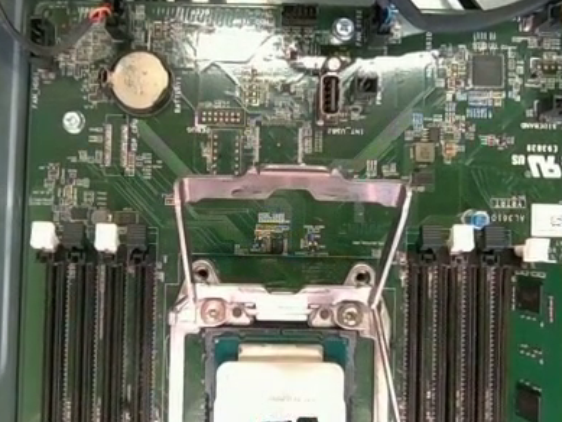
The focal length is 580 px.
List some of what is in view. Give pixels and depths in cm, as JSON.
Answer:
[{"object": "green module", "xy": [528, 393], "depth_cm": 18.4}, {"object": "cpu cover", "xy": [291, 187], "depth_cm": 20.1}, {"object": "coin battery", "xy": [139, 80], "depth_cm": 19.5}]

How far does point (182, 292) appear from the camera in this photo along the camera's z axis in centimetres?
19.5

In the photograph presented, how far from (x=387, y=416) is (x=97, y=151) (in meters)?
0.136

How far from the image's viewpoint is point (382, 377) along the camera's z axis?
19.7cm

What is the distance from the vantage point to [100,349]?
19.4 cm

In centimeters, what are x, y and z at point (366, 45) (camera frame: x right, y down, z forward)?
(3.0, -5.9, 20.5)

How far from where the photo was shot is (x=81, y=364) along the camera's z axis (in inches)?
7.59

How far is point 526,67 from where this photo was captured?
0.681ft

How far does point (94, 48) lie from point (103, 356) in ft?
0.353

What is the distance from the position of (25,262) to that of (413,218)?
0.443 ft

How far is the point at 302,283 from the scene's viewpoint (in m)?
0.199

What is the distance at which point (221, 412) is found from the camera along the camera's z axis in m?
0.189

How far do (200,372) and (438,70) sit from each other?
13.5 centimetres

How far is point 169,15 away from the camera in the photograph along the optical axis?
20.2 cm

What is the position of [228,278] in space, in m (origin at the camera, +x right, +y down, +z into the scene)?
(-0.018, 0.023, 0.198)
